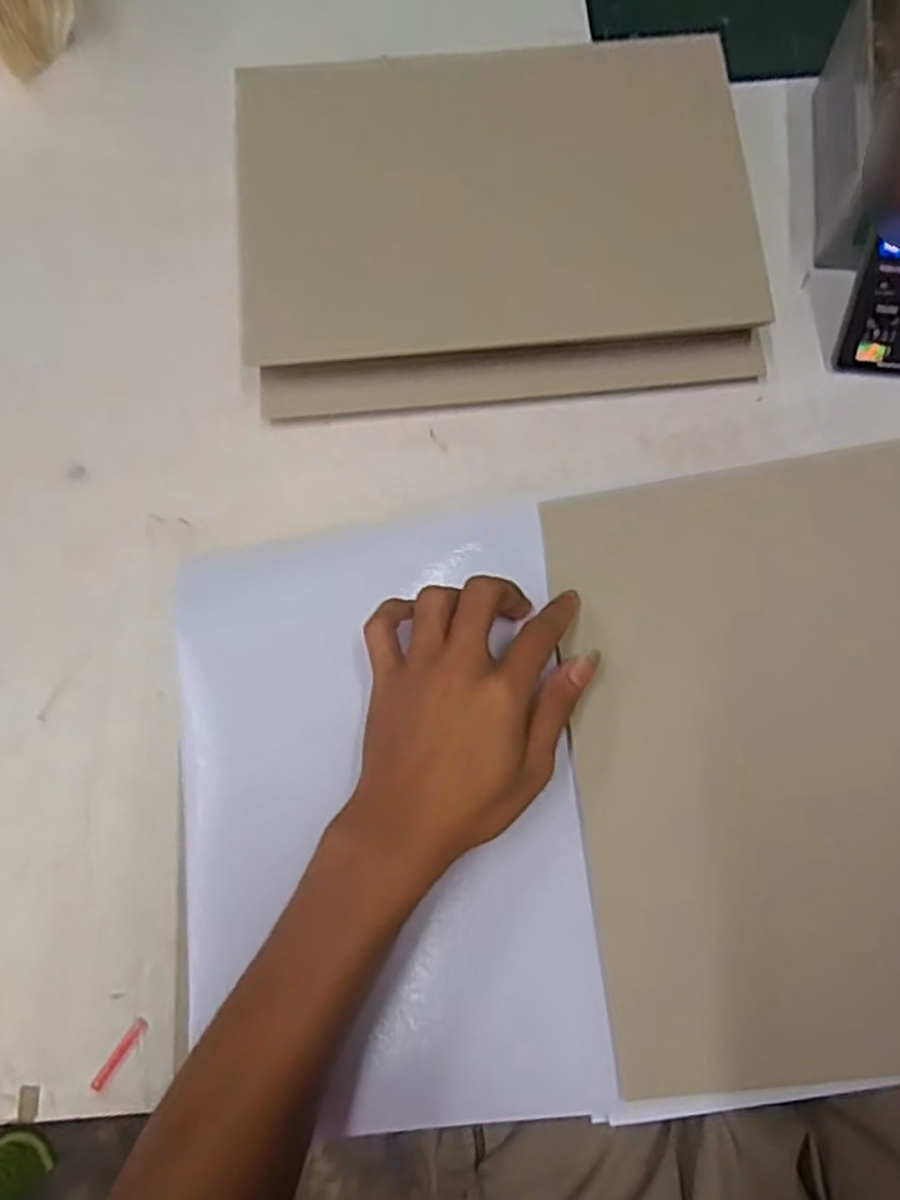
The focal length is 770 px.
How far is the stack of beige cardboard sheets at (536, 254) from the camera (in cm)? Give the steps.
Endpoints: (238, 230), (760, 230)
Physical size ≈ 32.0 cm
Apparent size = 760 - 238 = 522 px
Depth = focal length * physical size / apparent size = 770 * 32.0 / 522 = 47.2 cm
